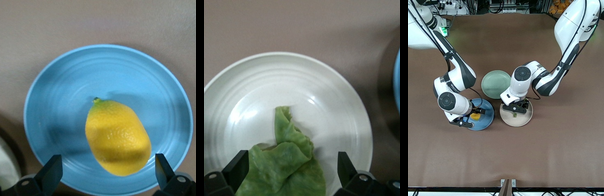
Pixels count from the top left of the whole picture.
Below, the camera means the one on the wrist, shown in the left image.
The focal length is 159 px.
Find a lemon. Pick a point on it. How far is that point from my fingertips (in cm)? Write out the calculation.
Where the fingertips would meet: pixel (109, 156), depth ≈ 16.4 cm
Lemon: pixel (117, 136), depth ≈ 14.9 cm
Ahead = object depth − fingertip depth = 14.9 − 16.4 = -1.5 cm
Right of the fingertips ≈ 0.9 cm
Down from the fingertips ≈ -2.4 cm
Distance = √(ahead² + right² + down²) = √((-1.5)² + 0.9² + (-2.4)²) = 3.0 cm
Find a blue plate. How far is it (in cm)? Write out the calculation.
Pixel: (70, 94)
Edges: (23, 120), (192, 120)
Apparent size = 192 − 23 = 169 px
Real size ≈ 19.7 cm
Distance = focal length × real size / apparent size = 159 × 19.7 / 169 = 18.5 cm
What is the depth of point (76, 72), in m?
0.185
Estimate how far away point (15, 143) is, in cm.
23.5
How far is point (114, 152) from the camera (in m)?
0.149
